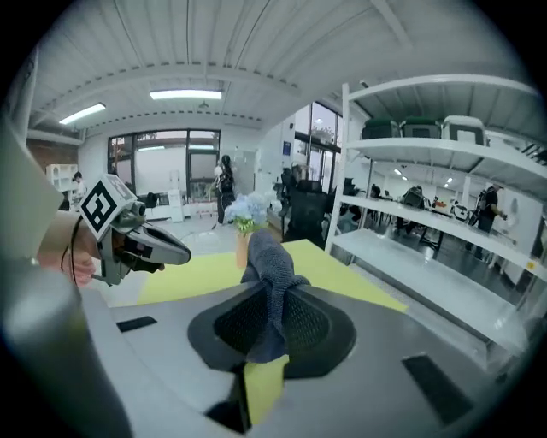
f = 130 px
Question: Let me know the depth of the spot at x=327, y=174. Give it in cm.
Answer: 573.3 cm

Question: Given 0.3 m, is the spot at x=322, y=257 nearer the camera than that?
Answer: no

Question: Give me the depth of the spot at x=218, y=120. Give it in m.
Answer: 3.018 m

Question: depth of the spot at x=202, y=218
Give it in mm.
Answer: 3386 mm

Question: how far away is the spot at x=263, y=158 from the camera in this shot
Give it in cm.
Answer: 392.4 cm

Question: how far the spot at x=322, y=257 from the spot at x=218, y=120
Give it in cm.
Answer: 428.0 cm

